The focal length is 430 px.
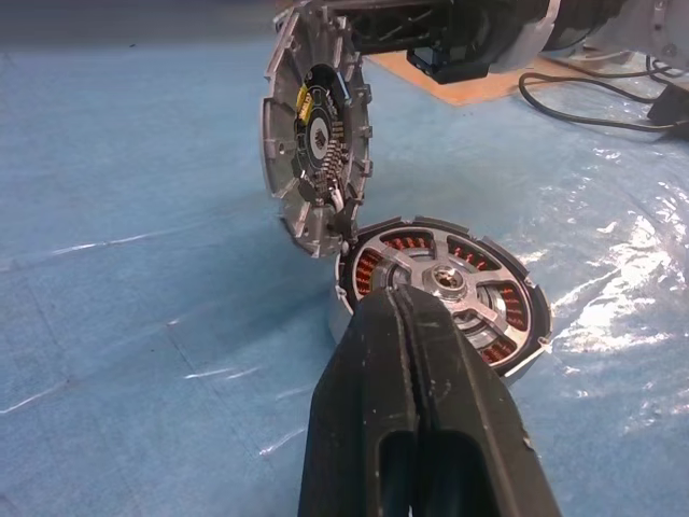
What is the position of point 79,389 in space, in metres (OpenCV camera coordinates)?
(-0.098, 0.047, 0.153)

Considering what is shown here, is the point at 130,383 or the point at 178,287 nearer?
the point at 130,383

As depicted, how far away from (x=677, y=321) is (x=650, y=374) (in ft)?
0.20

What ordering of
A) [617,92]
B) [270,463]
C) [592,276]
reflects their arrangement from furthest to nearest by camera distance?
[617,92]
[592,276]
[270,463]

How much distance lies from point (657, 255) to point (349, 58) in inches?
10.78

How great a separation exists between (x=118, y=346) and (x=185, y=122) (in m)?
0.20

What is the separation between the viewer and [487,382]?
2.63 inches

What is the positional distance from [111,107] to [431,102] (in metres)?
0.30

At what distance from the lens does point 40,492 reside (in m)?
0.13

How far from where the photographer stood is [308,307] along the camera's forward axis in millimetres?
204

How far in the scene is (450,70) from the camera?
0.656 ft

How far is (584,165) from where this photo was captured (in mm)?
403

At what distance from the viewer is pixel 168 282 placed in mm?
199

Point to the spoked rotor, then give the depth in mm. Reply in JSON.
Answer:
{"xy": [448, 282], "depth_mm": 188}

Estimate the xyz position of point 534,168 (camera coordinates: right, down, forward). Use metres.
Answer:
(0.169, -0.084, 0.376)

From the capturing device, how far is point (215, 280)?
0.21m

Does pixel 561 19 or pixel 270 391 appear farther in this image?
pixel 561 19

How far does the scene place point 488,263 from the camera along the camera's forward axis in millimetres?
203
